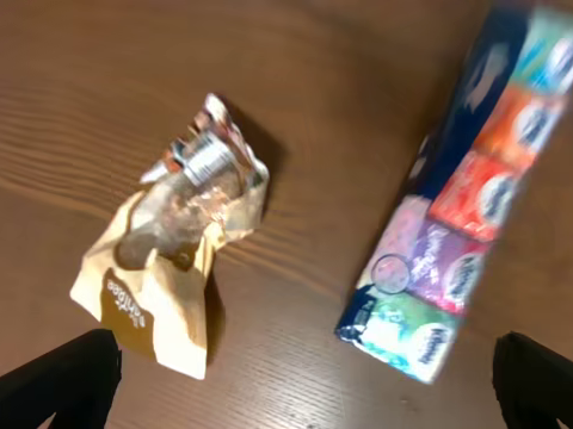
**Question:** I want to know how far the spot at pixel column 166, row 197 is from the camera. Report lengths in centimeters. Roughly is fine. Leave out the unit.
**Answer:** 32

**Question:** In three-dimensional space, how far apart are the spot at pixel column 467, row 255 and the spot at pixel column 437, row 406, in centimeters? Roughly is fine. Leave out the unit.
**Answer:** 14

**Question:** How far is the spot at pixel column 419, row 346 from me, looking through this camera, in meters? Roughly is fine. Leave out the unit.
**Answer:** 0.26

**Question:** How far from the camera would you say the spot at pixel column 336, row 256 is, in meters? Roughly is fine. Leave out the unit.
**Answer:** 0.33

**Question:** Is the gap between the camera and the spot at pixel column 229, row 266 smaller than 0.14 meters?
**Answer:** No

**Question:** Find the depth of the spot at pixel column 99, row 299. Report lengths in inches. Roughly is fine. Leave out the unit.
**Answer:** 13

